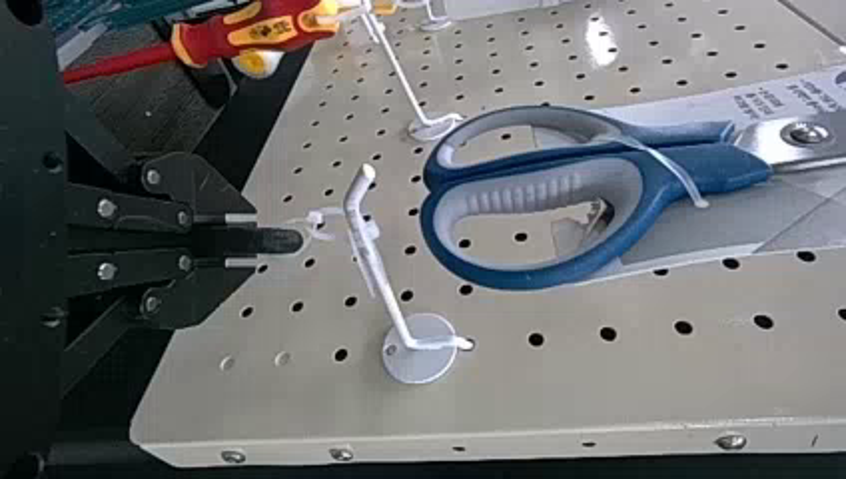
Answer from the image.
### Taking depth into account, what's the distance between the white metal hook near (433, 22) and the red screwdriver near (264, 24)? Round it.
About 22 centimeters.

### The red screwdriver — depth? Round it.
The camera is 25 centimeters from the red screwdriver.

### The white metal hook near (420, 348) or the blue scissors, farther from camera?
The white metal hook is more distant.

